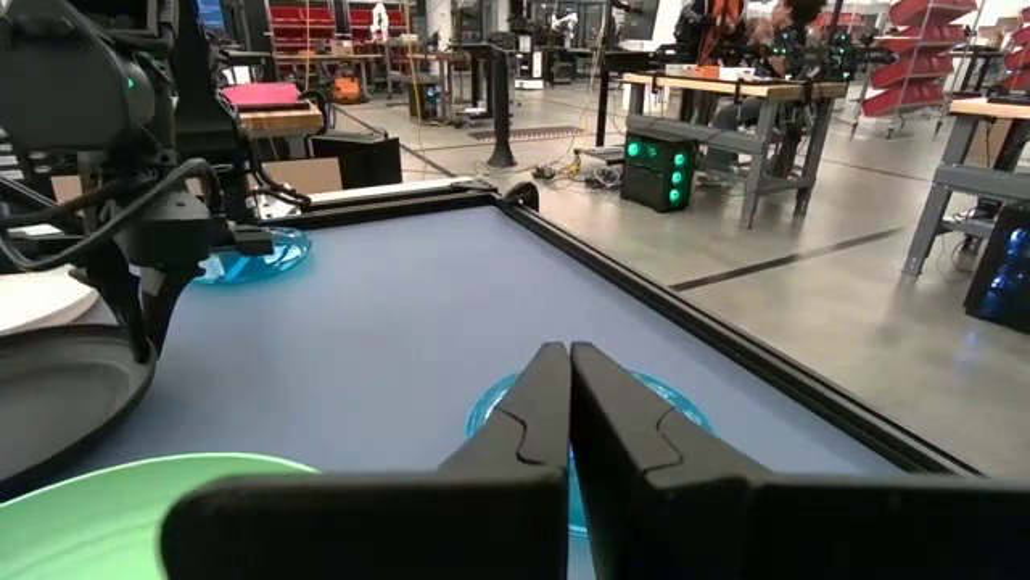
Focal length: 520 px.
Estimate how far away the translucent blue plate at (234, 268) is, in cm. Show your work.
Actual size ≈ 13.1 cm
Edges: (205, 283), (309, 237)
Size in pixels = sqrt((309 - 205)^2 + (283 - 237)^2) = 114 px
Depth = focal length * actual size / size in pixels = 520 * 13.1 / 114 = 59.8 cm
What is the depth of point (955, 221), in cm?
306.9
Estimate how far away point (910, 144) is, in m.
4.990
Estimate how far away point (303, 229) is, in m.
0.748
